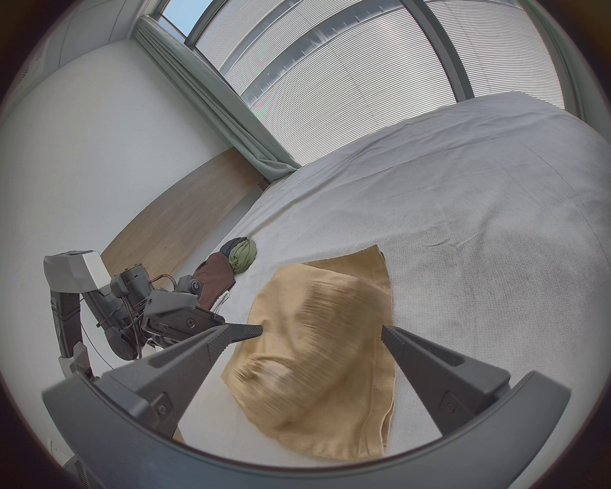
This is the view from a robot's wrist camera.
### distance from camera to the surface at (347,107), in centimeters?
The camera is 87.0cm from the surface at (347,107).

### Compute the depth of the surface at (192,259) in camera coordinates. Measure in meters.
The surface at (192,259) sits about 0.878m away.

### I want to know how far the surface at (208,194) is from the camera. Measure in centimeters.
It's about 101.2cm away.

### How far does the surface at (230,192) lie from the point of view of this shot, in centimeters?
Approximately 113.9cm.

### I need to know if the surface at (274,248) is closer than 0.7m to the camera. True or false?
true

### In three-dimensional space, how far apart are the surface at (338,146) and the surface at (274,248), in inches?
approx 40.1in

